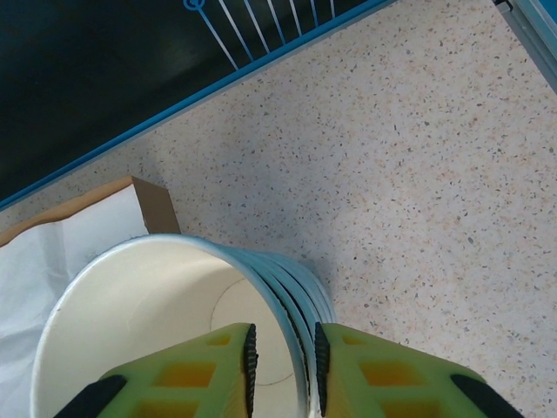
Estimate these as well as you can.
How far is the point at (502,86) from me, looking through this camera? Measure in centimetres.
About 28.5 cm
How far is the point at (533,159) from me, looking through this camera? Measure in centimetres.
About 27.1 cm
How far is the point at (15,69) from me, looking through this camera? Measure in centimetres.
About 26.2 cm
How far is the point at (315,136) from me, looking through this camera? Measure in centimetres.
About 31.6 cm
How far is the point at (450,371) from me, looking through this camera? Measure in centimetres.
About 6.4 cm
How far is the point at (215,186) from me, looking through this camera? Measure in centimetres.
About 33.2 cm
